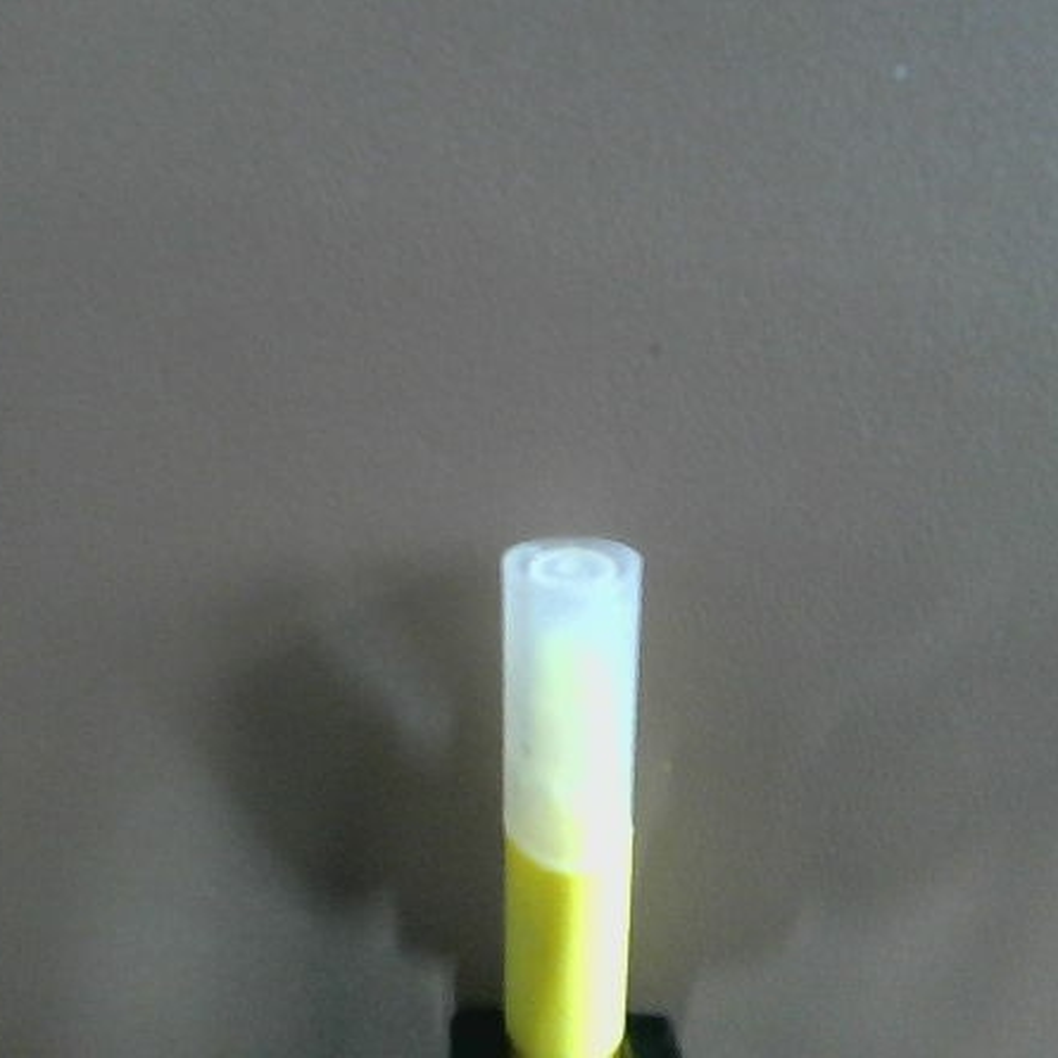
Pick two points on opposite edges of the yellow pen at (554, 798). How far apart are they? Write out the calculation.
True span ≈ 1.5 cm
Opposite edges: (505, 798), (631, 798)
Span in pixels = 631 - 505 = 126 px
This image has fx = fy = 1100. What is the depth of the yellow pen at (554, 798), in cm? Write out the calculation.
Distance from the camera = focal length * true span / span in pixels = 1100 * 1.5 / 126 = 13.1 cm
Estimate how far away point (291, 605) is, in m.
0.136
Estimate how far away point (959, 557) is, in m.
0.133
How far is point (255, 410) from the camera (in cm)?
12.9
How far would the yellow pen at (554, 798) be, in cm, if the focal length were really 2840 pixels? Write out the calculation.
Distance from the camera = focal length * true span / span in pixels = 2840 * 1.5 / 126 = 33.8 cm
